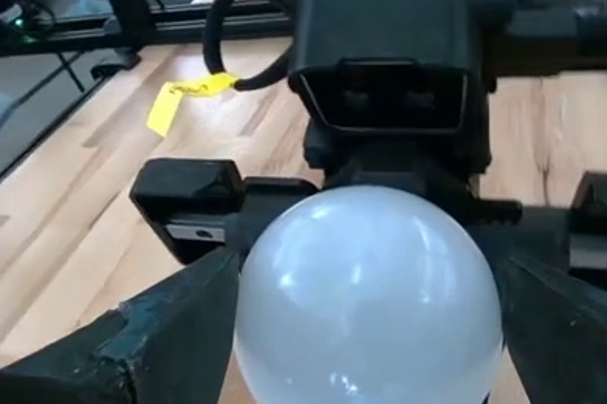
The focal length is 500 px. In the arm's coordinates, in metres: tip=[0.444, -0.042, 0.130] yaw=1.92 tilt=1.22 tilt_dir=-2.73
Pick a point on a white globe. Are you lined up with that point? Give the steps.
White globe: pixel (270, 291)
Spot straight below the gripper: (370, 270)
Offset right in the image: about -0.019 m
Offset up in the image: about -0.009 m
Image right, in the arm's axes = (cos(yaw), sin(yaw)) = (cos(1.92), sin(1.92)) = (-0.342, 0.940)
Image up, in the arm's axes = (-sin(yaw), cos(yaw)) = (-0.940, -0.342)
Move = offset right * image right + offset up * image up = -0.019 * (-0.342, 0.940) + (-0.009) * (-0.940, -0.342) = (0.015, -0.015) m
Goal = tip + move = (0.444, -0.042) + (0.015, -0.015) = (0.459, -0.057) m
Length of the move = sqrt(0.015^2 + (-0.015)^2) = 0.021 m
Lined up (within 0.02 m)? 0.021 >= 0.02, so no
